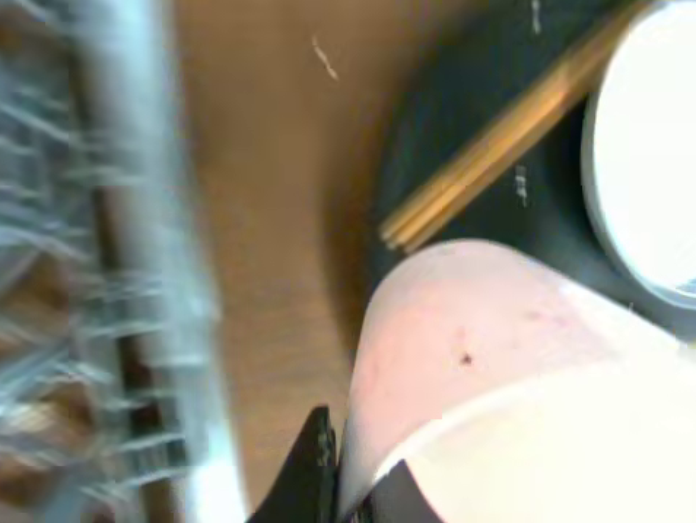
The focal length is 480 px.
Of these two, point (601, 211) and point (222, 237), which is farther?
point (601, 211)

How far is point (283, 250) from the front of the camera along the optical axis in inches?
8.77

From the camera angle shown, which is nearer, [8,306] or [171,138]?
[8,306]

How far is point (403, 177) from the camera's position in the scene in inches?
9.34

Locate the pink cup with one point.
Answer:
(509, 365)

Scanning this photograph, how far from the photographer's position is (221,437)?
214 mm

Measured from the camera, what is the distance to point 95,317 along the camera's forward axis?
193mm

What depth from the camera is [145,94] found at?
0.659 feet

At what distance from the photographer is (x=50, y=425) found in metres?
0.188

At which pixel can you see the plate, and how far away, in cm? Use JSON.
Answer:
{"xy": [685, 145], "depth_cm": 29.0}

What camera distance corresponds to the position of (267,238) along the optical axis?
0.723ft

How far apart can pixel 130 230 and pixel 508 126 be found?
0.195 meters

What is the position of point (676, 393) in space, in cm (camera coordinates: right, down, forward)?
(7.7, 3.1, 11.0)

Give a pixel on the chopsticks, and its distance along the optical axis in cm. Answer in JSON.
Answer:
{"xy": [509, 132], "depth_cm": 25.5}

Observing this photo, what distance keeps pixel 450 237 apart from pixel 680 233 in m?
0.161

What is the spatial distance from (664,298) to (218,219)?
0.877ft

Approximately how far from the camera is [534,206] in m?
0.261

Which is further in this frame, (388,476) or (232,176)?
(232,176)

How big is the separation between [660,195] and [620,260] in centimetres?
5.1

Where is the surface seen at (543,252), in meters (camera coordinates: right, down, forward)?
(0.109, -0.005, 0.262)
